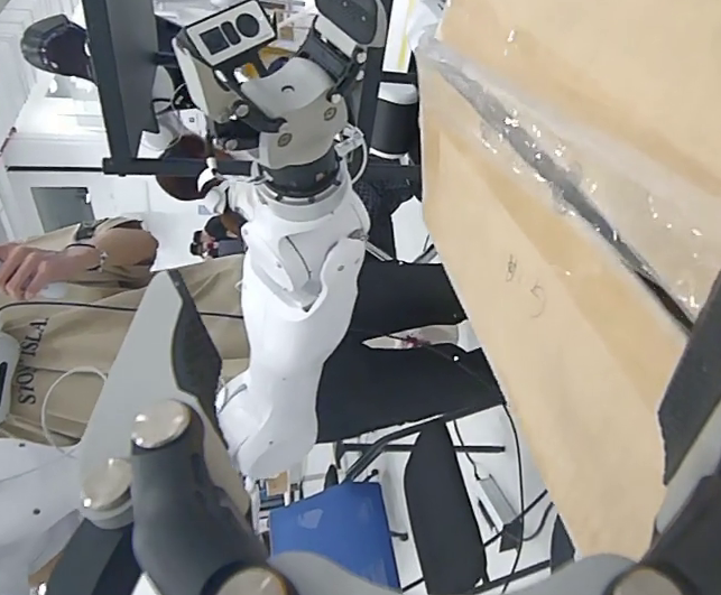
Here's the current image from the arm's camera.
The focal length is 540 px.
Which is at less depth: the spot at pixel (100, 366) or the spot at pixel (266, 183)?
spot at pixel (266, 183)
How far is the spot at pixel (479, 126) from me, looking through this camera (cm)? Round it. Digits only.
23
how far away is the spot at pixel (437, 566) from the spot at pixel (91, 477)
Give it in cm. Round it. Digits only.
122
